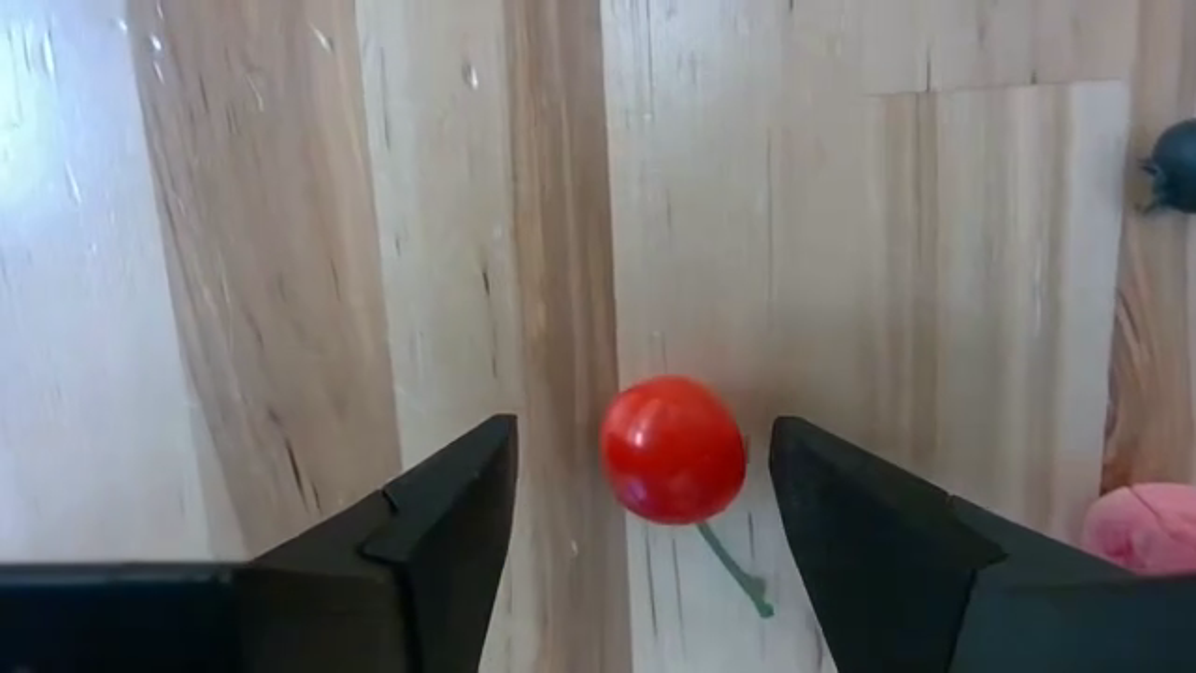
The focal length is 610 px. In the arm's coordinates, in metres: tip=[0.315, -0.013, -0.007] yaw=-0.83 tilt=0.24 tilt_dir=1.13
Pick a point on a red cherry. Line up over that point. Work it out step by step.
Red cherry: pixel (673, 449)
Going straight down, the gripper lands at: (658, 447)
Offset right in the image ~ 0.002 m
Offset up in the image ~ 0.004 m
Image right, in the arm's axes = (cos(yaw), sin(yaw)) = (cos(-0.83), sin(-0.83)) = (0.675, -0.738)
Image up, in the arm's axes = (-sin(yaw), cos(yaw)) = (0.738, 0.675)
Move = offset right * image right + offset up * image up = 0.002 * (0.675, -0.738) + 0.004 * (0.738, 0.675) = (0.004, 0.001) m
Target = tip + move = (0.315, -0.013) + (0.004, 0.001) = (0.319, -0.012) m
Length of the move = sqrt(0.004**2 + 0.001**2) = 0.004 m
Lined up before the move (within 0.02 m)? 0.004 < 0.02, so yes
